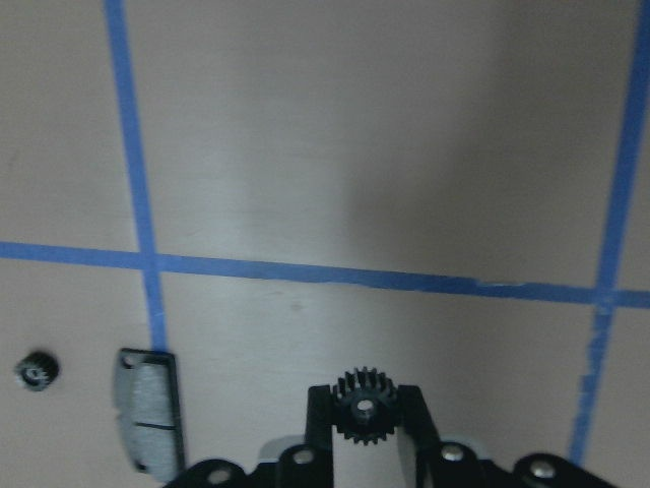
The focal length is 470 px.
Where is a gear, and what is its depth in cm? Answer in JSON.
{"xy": [367, 402], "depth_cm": 14.5}
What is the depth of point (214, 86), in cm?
21.0
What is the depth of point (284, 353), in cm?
25.0
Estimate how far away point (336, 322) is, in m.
0.243
